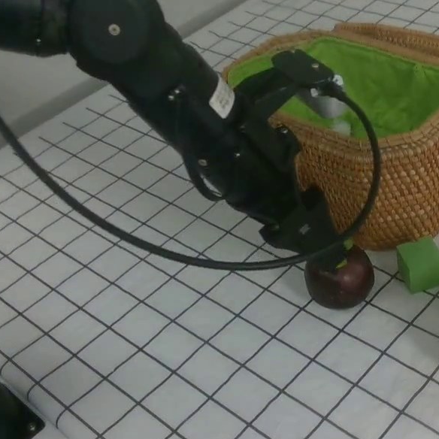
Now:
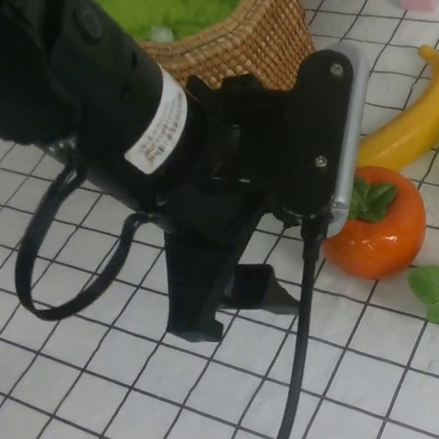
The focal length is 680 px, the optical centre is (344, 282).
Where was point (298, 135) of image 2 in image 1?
moved
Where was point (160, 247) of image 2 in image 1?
[299, 307]
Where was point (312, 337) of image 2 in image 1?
[422, 424]
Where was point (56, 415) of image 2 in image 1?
[178, 431]
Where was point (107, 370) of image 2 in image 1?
[231, 403]
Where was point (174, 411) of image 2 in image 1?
out of view
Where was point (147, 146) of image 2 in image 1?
moved
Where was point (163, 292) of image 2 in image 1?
[294, 347]
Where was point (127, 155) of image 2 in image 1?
moved
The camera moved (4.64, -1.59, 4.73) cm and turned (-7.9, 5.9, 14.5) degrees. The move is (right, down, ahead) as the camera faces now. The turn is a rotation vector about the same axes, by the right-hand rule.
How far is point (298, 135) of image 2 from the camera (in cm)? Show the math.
Match in image 1: it moved, so can't triangulate
Estimated depth ~ 30.9 cm
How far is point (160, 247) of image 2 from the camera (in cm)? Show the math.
Match in image 1: (299, 307)
Lens distortion: small
Corrected for the turn = (299, 307) rotated by (7.9, -5.9, -14.5) degrees = (224, 233)
Shift in x = 224 - 160 = 64 px
Pixels from centre = 224 - 344 = -120 px
Depth = (focal length * move right - pixels from centre * move ahead) / shift = (680 * 4.64 - (-120) * 4.73) / 64 = (3155.2 - (-567.6)) / 64 = 3722.8 / 64 = 58.2 cm
